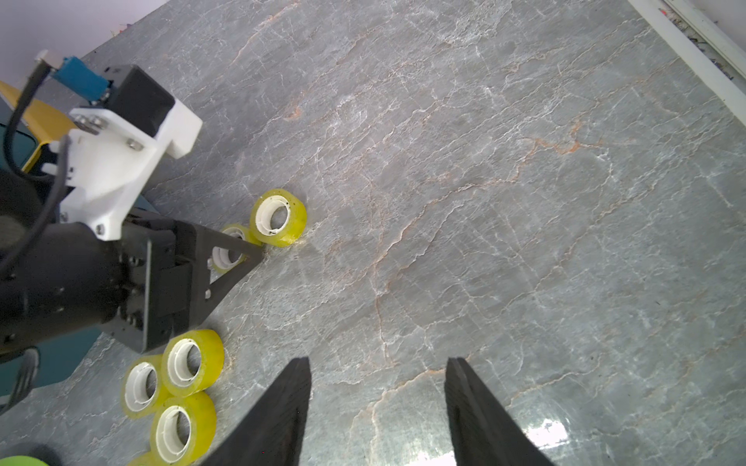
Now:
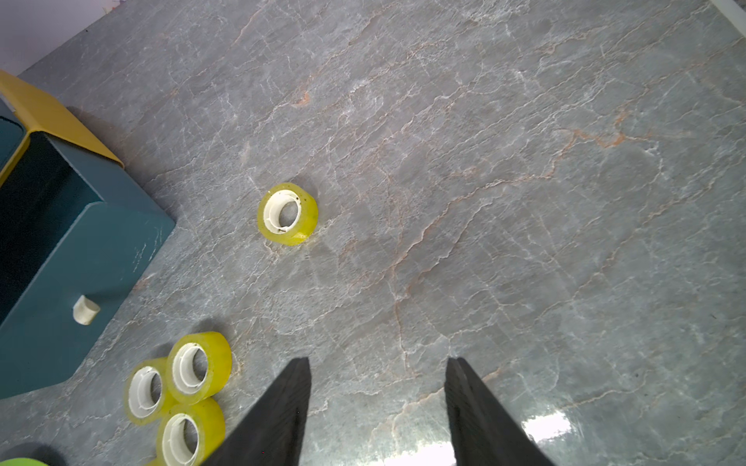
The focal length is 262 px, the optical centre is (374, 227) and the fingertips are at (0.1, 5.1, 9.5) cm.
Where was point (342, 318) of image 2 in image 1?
[328, 313]
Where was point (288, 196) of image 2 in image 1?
[278, 201]
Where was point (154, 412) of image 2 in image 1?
[148, 406]
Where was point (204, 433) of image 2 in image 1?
[196, 424]
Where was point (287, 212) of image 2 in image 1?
[278, 216]
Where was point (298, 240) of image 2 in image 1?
[287, 242]
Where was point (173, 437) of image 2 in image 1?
[167, 429]
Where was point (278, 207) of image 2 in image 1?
[270, 211]
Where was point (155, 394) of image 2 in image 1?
[151, 390]
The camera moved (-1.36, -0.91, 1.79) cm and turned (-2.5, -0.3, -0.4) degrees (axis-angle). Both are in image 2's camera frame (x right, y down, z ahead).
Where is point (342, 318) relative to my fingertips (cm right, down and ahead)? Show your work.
Same point in image 1: (328, 313)
Lens distortion: small
Without the rotation = (328, 313) rotated by (2.5, 0.3, 0.4) degrees = (329, 300)
Disparity in y = 300 - 318 = -18 px
Pixels from centre = 300 - 227 = 73 px
Depth = (focal length * move down - pixels from centre * move ahead) / disparity = (262 * (-0.91) - 73 * 1.79) / (-18) = (-238.42 - 130.67) / (-18) = -369.09 / (-18) = 20.5 cm
Right of the camera: about -2.4 cm
Down from the camera: about 6.7 cm
Offset = (right, down, depth) - fingertips = (-2.4, 6.7, 20.5) - (0.1, 5.1, 9.5) = (-2.5, 1.6, 11.0) cm
If I closed now, would that point be between the fingertips? no
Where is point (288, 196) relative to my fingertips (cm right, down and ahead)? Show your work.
Same point in image 1: (278, 201)
Lens distortion: small
Without the rotation = (278, 201) rotated by (2.5, 0.3, 0.4) degrees = (279, 189)
Disparity in x = 279 - 288 = -9 px, too small to triangulate
Depth: about 22.9 cm
Right of the camera: about -7.5 cm
Down from the camera: about -2.5 cm
Offset = (right, down, depth) - fingertips = (-7.5, -2.5, 22.9) - (0.1, 5.1, 9.5) = (-7.6, -7.6, 13.4) cm
If I closed now, would that point be between the fingertips? no
